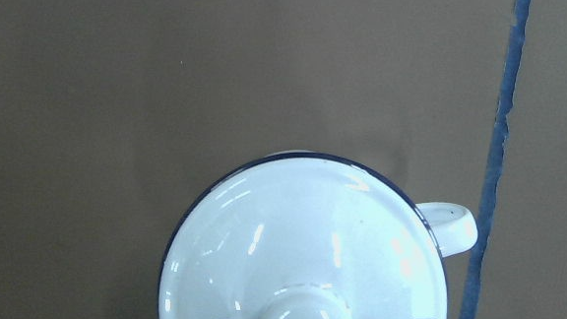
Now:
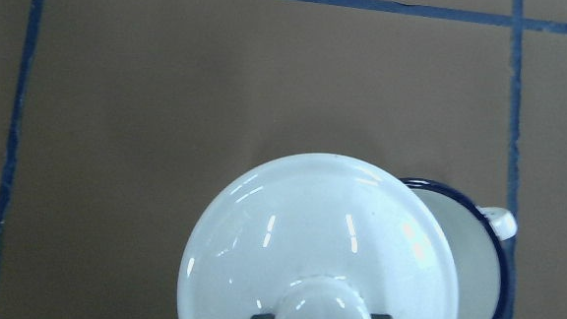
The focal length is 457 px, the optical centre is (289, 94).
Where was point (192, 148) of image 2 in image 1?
[76, 88]
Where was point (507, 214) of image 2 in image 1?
[467, 215]
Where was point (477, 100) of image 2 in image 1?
[461, 57]
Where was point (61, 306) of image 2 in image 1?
out of view
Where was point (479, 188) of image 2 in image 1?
[448, 173]
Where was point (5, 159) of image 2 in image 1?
out of view
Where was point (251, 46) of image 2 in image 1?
out of view
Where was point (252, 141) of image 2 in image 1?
[154, 86]
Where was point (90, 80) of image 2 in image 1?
out of view
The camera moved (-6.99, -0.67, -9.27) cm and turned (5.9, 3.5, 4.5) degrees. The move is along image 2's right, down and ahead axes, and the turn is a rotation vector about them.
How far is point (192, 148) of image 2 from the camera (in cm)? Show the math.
Match in image 1: (76, 88)
Lens distortion: small
Corrected for the turn = (76, 88) rotated by (-5.9, -3.5, -4.5) degrees = (42, 154)
Parallax in x = 42 - 192 = -150 px
Pixels from centre = 42 - 289 = -247 px
Depth = (focal length * move right - pixels from centre * move ahead) / parallax = (457 * (-6.99) - (-247) * (-9.27)) / (-150) = (-3194.43 - 2289.69) / (-150) = -5484.12 / (-150) = 36.6 cm
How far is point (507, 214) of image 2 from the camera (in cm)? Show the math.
Match in image 1: (467, 215)
Lens distortion: small
Corrected for the turn = (467, 215) rotated by (-5.9, -3.5, -4.5) degrees = (451, 250)
Parallax in x = 451 - 507 = -56 px
Pixels from centre = 451 - 289 = 162 px
Depth = (focal length * move right - pixels from centre * move ahead) / parallax = (457 * (-6.99) - 162 * (-9.27)) / (-56) = (-3194.43 - (-1501.74)) / (-56) = -1692.69 / (-56) = 30.2 cm
